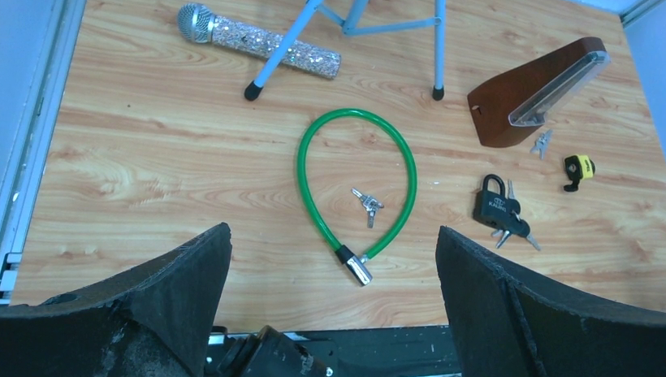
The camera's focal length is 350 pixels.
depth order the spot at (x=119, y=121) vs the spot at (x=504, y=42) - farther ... the spot at (x=504, y=42)
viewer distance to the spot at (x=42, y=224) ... 38.9 centimetres
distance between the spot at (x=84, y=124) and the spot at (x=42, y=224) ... 12.8 centimetres
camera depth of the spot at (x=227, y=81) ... 50.5 centimetres
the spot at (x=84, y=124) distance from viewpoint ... 43.3 centimetres
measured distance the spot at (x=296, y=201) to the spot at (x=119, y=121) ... 24.5 centimetres
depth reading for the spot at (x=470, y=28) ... 69.1 centimetres
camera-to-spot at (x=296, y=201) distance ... 48.1 centimetres
